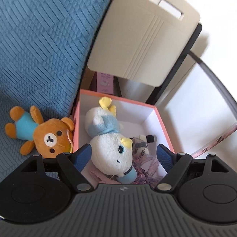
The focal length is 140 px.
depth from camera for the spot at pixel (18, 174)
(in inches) ~2.5 inches
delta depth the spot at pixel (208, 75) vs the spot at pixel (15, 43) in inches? ~7.3 inches
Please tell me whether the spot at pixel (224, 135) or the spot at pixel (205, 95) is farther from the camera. the spot at pixel (205, 95)
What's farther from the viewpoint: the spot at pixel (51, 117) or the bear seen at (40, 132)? the spot at pixel (51, 117)
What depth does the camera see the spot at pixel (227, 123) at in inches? ~13.1 inches
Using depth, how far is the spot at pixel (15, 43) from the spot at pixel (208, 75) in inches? ~25.2 inches
